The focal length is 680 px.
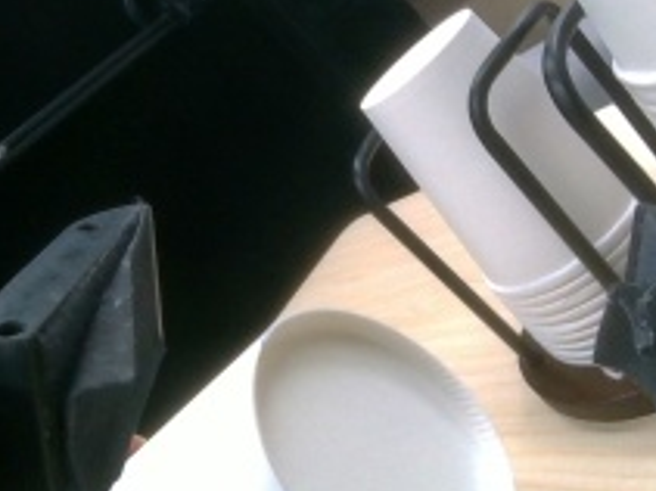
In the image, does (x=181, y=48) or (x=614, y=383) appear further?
(x=181, y=48)

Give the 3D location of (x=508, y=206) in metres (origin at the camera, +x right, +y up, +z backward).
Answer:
(0.064, 0.014, -0.238)

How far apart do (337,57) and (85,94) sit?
602 mm

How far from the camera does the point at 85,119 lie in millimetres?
1536

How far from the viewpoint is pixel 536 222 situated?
237 millimetres

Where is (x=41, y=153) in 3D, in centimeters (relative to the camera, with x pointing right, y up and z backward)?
(-63.2, 20.4, -147.8)

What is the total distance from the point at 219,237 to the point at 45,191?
41.1cm

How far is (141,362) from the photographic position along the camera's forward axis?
3.26 inches

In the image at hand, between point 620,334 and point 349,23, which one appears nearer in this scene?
point 620,334

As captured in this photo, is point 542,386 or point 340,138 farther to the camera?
point 340,138

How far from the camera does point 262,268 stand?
67.06 inches

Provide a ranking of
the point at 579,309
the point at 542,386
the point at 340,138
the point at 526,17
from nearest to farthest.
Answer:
1. the point at 526,17
2. the point at 579,309
3. the point at 542,386
4. the point at 340,138

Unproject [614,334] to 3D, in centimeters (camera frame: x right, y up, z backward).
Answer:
(4.1, -1.3, -9.7)

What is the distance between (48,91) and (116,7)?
0.914ft

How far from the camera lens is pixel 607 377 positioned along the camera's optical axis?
25.5cm

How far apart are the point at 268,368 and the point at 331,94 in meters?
1.610

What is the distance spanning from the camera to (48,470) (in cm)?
6.8

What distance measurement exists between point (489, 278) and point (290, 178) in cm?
152.7

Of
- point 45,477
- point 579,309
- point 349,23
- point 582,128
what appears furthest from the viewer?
point 349,23

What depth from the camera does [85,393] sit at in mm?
72

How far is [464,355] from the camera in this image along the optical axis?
365 mm

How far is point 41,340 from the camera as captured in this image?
6.6 cm

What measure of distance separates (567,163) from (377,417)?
0.474 feet
